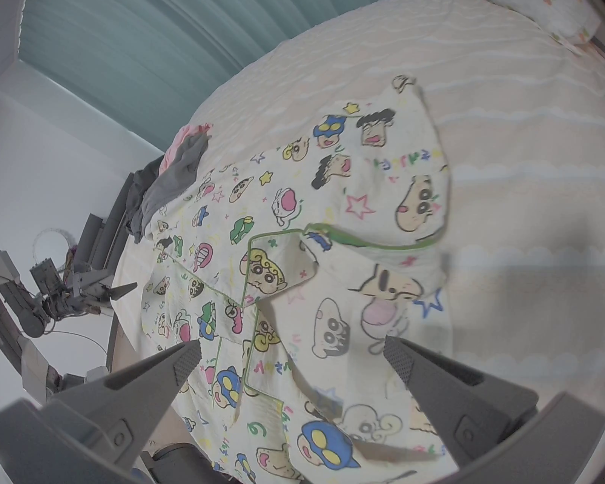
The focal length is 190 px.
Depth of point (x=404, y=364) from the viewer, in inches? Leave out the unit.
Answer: 2.8
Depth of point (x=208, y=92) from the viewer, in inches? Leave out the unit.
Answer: 52.6
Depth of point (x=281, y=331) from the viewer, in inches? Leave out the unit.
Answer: 6.8
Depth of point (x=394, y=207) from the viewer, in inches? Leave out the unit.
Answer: 5.8
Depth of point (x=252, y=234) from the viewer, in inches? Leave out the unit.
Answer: 9.6
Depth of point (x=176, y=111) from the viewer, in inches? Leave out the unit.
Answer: 60.0
